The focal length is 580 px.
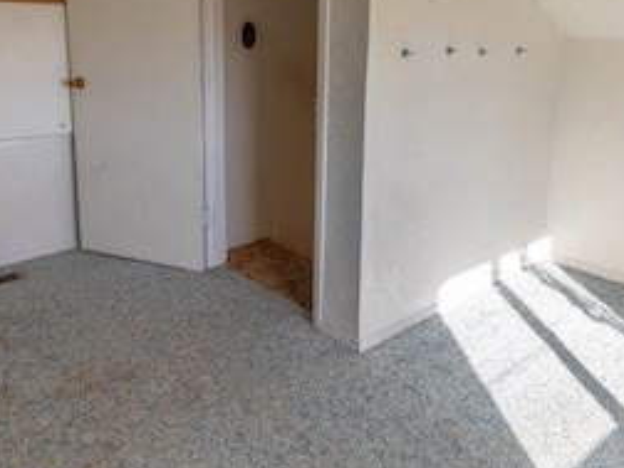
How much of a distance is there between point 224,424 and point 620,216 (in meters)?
2.15

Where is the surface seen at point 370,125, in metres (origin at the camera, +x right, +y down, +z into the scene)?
(0.23, -0.42, 2.13)

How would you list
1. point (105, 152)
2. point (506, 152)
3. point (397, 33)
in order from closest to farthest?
point (397, 33), point (506, 152), point (105, 152)

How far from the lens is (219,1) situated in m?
2.80

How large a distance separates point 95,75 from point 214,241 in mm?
1083

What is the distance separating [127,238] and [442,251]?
5.68 ft

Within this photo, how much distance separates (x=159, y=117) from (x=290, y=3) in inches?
39.9

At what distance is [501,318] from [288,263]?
4.00ft

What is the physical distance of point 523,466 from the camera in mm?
1767

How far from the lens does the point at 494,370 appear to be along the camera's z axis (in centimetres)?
223

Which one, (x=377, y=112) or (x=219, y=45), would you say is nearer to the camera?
(x=377, y=112)

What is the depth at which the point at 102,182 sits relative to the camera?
10.8 feet

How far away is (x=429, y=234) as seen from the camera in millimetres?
2502

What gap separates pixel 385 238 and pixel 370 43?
0.77 m

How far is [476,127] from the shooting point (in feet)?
8.32

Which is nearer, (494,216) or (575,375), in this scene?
(575,375)

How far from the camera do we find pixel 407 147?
228 cm

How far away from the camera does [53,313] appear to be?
2.75 m

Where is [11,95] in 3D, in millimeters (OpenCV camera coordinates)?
(-1524, -744, 3099)

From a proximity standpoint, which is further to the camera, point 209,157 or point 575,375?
point 209,157

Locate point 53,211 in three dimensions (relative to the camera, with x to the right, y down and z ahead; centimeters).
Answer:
(-140, -16, 339)

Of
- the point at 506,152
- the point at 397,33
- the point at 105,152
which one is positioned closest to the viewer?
the point at 397,33

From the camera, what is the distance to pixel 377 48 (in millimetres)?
2045
